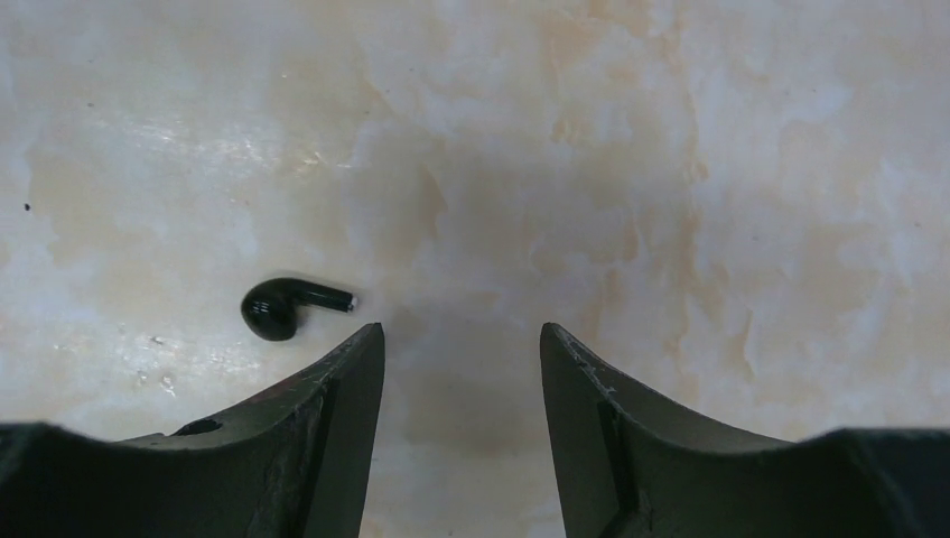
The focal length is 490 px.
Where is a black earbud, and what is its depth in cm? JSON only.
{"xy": [271, 302], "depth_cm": 14.0}
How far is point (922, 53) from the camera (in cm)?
17.7
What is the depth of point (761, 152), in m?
0.171
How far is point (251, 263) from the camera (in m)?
0.144
